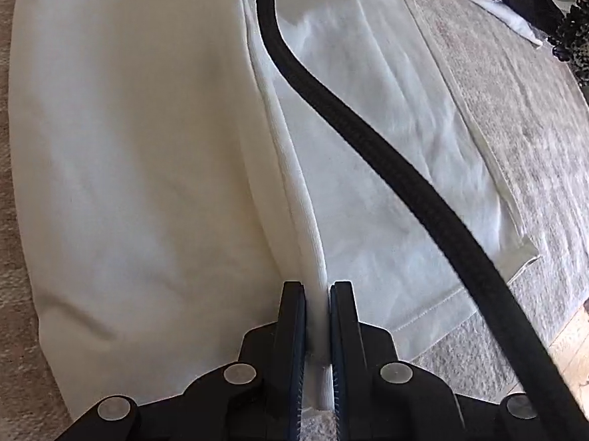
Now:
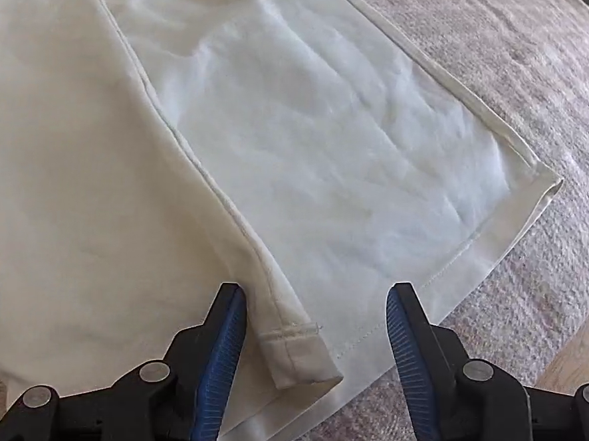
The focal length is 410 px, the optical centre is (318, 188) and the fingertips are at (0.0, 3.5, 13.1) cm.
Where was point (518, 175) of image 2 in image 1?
[509, 239]
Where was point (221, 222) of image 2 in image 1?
[297, 201]
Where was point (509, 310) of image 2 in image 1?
[476, 348]
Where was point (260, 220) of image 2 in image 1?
[324, 210]
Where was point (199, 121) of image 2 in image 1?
[288, 93]
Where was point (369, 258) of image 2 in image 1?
[400, 272]
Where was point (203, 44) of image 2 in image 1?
[306, 18]
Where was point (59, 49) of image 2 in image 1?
out of view
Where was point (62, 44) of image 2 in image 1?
out of view
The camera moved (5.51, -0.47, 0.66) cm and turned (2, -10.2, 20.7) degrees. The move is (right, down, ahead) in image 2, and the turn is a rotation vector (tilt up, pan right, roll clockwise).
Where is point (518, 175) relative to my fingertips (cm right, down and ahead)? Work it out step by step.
In image 1: (509, 239)
Lens distortion: large, but it mostly cancels out here
With the camera's turn undone = (509, 239) rotated by (-2, 10.2, -20.7) degrees = (615, 167)
Shift in x = 615 - 518 = 97 px
Pixels from centre = 615 - 318 = 297 px
Depth = (focal length * move right - pixels from centre * move ahead) / shift = (410 * 5.51 - 297 * 0.66) / 97 = (2259.1 - 196.02) / 97 = 2063.08 / 97 = 21.3 cm
Right of the camera ~ 11.4 cm
Down from the camera ~ -0.7 cm
From the fingertips = (right, down, depth) - fingertips = (11.4, -0.7, 21.3) - (0.0, 3.5, 13.1) = (11.4, -4.2, 8.2) cm
Between the fingers? no
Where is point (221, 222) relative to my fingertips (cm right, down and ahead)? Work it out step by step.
In image 1: (297, 201)
Lens distortion: small
With the camera's turn undone = (297, 201) rotated by (-2, 10.2, -20.7) degrees = (377, 209)
Shift in x = 377 - 221 = 156 px
Pixels from centre = 377 - 318 = 59 px
Depth = (focal length * move right - pixels from centre * move ahead) / shift = (410 * 5.51 - 59 * 0.66) / 156 = (2259.1 - 38.94) / 156 = 2220.16 / 156 = 14.2 cm
Right of the camera = (x - centre x) * depth / focal length = (221 - 318) * 14.2 / 410 = -3.4 cm
Down from the camera = (y - centre y) * depth / focal length = (222 - 188) * 14.2 / 410 = 1.2 cm
From the fingertips = (right, down, depth) - fingertips = (-3.4, 1.2, 14.2) - (0.0, 3.5, 13.1) = (-3.4, -2.3, 1.1) cm
Between the fingers? no
